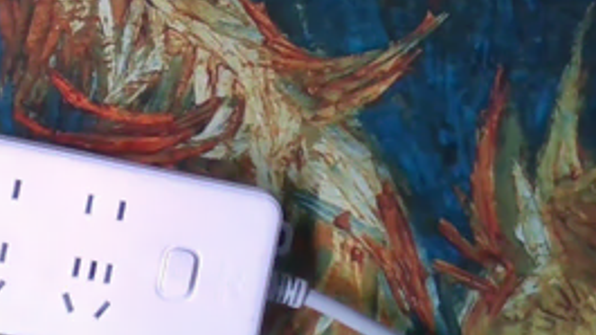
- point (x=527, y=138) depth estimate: 0.45 metres.
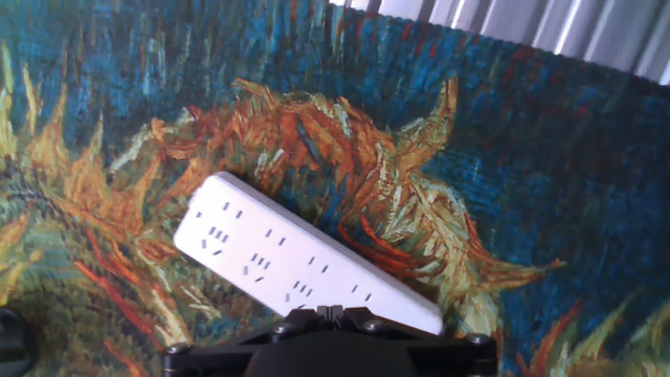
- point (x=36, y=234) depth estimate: 0.46 metres.
